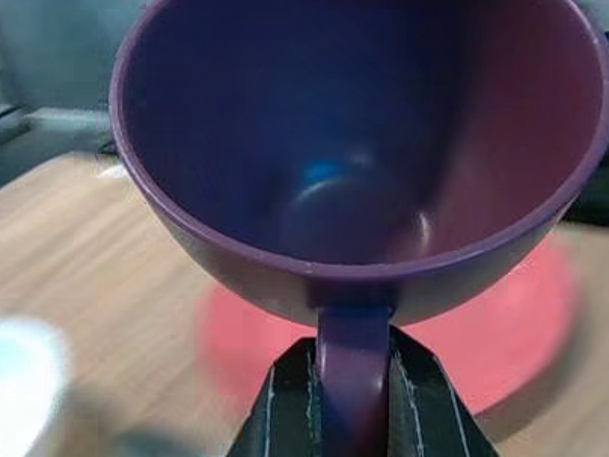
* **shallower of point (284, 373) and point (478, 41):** point (284, 373)
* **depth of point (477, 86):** 0.139 m
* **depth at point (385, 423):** 0.089 m
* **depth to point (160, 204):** 0.093 m
